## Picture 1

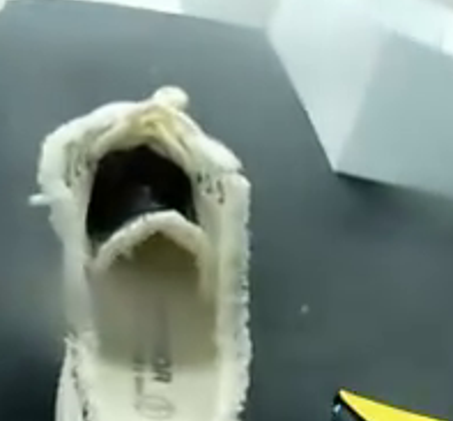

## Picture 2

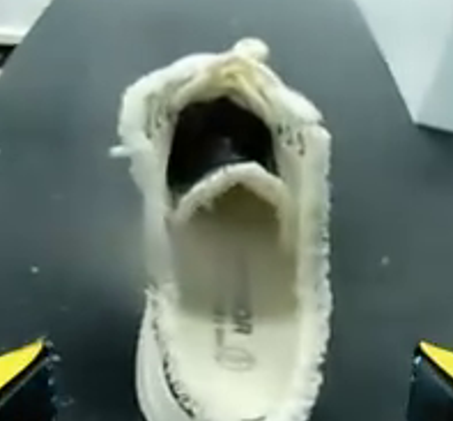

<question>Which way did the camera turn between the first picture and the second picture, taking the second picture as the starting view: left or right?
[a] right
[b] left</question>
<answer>a</answer>
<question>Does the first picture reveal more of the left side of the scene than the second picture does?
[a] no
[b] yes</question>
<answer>a</answer>
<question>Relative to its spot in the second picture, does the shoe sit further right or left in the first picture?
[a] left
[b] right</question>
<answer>a</answer>
